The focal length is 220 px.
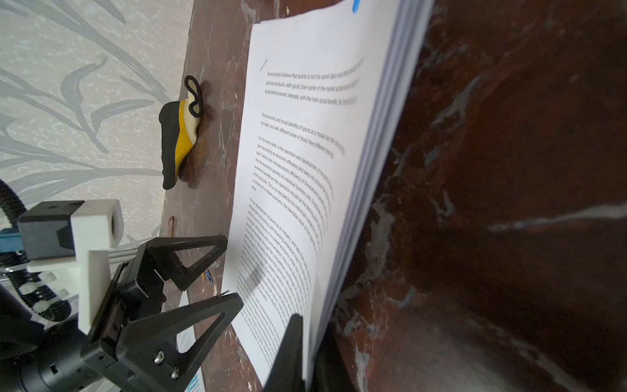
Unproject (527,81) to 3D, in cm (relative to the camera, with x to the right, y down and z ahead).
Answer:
(7.2, -3.5, 7.1)

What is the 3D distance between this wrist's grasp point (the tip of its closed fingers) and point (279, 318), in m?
0.108

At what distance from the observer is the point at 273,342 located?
0.198 m

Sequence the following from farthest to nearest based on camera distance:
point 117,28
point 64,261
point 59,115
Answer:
point 59,115, point 117,28, point 64,261

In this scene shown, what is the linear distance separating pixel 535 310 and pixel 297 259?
0.409 feet

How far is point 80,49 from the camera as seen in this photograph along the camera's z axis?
14.35 inches

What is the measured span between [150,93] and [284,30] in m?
0.424

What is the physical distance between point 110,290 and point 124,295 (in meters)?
0.013

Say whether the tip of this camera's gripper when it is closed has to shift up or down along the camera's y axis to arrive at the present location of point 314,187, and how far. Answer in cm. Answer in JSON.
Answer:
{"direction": "up", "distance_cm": 5.7}

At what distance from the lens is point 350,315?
131 mm

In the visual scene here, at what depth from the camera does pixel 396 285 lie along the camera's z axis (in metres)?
0.108

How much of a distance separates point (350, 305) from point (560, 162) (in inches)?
4.23

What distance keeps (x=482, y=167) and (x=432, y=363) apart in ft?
0.263

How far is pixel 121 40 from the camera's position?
377 mm

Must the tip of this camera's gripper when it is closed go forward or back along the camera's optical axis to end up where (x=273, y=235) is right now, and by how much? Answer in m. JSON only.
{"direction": "forward", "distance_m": 0.097}

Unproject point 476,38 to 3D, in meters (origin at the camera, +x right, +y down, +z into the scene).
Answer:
(0.063, -0.055, 0.081)

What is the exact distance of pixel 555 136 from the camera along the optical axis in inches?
2.65

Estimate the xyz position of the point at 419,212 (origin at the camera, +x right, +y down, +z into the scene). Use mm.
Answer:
(51, 6, 99)

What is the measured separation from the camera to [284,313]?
0.598ft

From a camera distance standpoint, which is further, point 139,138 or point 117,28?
point 139,138

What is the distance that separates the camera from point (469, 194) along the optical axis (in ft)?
0.278

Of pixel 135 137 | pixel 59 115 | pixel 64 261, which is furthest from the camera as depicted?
pixel 135 137

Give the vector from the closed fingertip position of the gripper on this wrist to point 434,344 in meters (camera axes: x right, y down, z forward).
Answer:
(0.055, 0.009, 0.000)

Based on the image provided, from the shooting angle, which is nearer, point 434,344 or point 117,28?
point 434,344

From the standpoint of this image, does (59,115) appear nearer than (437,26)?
No

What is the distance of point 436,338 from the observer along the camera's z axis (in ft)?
0.312

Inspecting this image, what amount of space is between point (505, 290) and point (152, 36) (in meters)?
0.548
